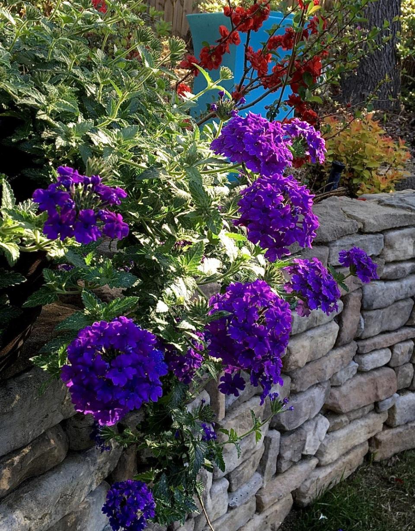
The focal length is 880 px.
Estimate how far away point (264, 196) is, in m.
1.414
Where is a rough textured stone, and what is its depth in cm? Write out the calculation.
Position in the image: (362, 390)
Edges: (326, 405), (395, 376)
Size in the image = sqrt((395 - 326)^2 + (405 - 376)^2) = 75 px
Actual size: about 18.8 cm
Distance = focal length * actual size / size in the image = 880 * 18.8 / 75 = 220.6 cm
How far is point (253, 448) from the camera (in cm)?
190.3
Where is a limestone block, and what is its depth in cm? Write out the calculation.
Position in the image: (330, 475)
Edges: (295, 500), (368, 446)
Size in the image = sqrt((368 - 295)^2 + (500 - 446)^2) = 91 px
Actual size: about 22.3 cm
Distance = focal length * actual size / size in the image = 880 * 22.3 / 91 = 215.6 cm
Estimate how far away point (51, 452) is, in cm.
152.0
